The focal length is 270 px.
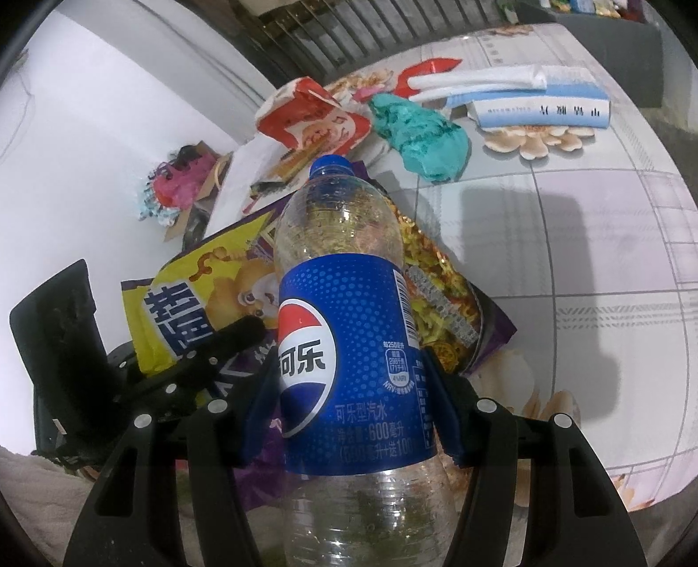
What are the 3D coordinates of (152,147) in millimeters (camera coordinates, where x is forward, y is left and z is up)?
(1082, 1088, 757)

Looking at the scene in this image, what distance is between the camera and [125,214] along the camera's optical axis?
3.463 ft

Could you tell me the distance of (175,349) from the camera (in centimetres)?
15.0

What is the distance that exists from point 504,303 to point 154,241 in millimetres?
1575

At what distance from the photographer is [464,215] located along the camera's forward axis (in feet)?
0.611

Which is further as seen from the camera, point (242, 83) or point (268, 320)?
point (242, 83)

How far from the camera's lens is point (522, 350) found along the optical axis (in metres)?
0.128

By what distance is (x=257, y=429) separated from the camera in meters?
0.077

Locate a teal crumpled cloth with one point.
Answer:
(418,132)

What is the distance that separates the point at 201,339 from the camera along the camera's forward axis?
0.521 ft

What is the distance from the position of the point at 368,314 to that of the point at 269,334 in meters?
0.106

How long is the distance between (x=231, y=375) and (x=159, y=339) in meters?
0.056

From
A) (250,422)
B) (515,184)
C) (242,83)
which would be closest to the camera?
(250,422)

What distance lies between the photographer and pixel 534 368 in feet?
0.394

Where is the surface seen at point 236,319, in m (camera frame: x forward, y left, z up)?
(0.172, 0.076, -0.024)

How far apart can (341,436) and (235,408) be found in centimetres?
3.6

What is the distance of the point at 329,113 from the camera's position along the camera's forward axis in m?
0.264

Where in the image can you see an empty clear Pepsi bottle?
(347,331)

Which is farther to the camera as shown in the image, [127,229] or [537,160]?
[127,229]
